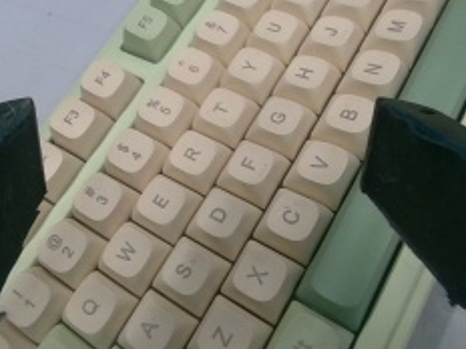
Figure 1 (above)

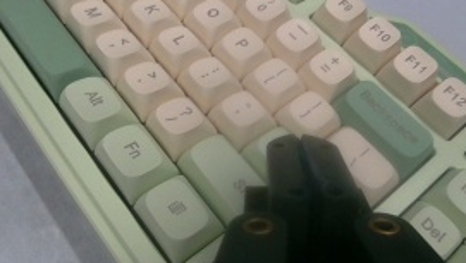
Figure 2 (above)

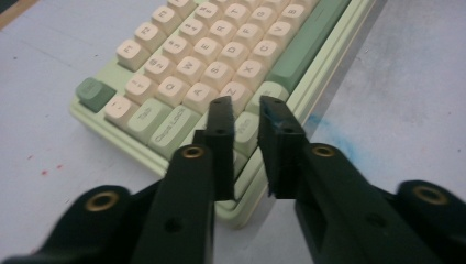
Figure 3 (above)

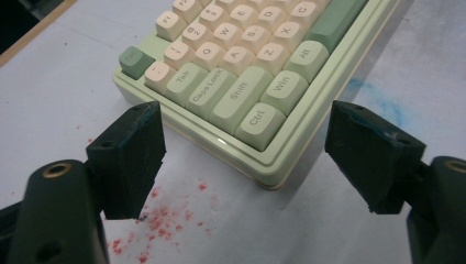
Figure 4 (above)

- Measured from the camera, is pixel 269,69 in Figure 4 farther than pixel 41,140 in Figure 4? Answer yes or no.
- No.
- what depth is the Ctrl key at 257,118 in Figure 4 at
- ~4.7 inches.
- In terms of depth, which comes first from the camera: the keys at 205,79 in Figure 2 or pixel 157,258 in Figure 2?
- Pixel 157,258 in Figure 2.
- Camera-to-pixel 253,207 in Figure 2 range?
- ~3.2 inches.
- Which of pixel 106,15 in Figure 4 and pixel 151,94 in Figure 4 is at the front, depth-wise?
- Pixel 151,94 in Figure 4.
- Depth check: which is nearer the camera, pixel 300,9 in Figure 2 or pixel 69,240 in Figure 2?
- Pixel 69,240 in Figure 2.
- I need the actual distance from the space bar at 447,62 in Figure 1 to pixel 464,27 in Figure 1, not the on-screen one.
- ~0.6 inches.
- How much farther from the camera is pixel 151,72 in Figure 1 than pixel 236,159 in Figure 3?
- 1.7 inches.
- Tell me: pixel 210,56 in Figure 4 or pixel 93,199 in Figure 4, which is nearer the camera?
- Pixel 93,199 in Figure 4.
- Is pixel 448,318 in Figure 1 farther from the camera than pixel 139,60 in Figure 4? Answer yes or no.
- No.
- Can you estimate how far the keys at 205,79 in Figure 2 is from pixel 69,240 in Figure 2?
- ~2.8 inches.
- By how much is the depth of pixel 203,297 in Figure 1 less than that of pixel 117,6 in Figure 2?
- 1.1 inches.
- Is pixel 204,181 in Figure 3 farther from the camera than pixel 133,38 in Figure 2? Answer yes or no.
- No.
